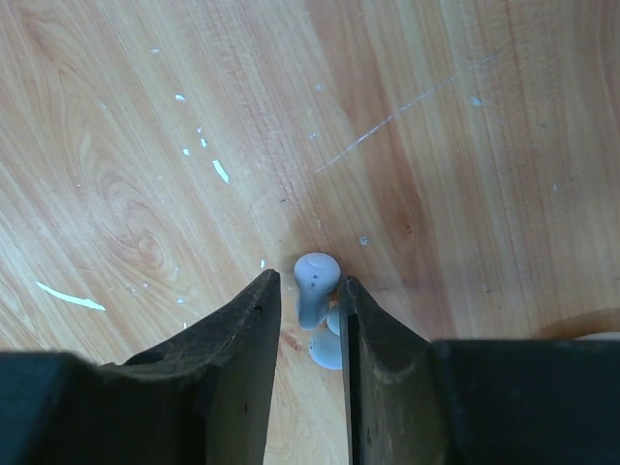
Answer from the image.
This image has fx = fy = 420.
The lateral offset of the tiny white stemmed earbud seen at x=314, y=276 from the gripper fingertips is 0.2 centimetres right.
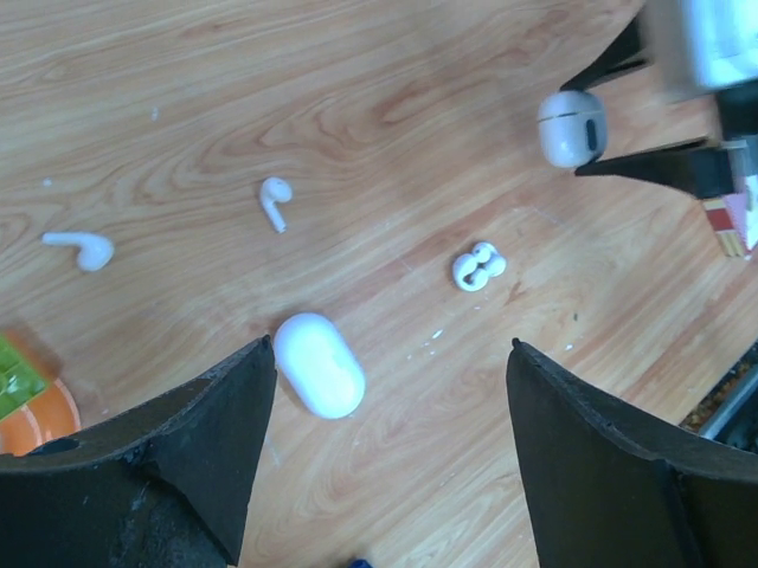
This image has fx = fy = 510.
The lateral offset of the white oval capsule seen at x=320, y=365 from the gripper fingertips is 4.2 centimetres left.
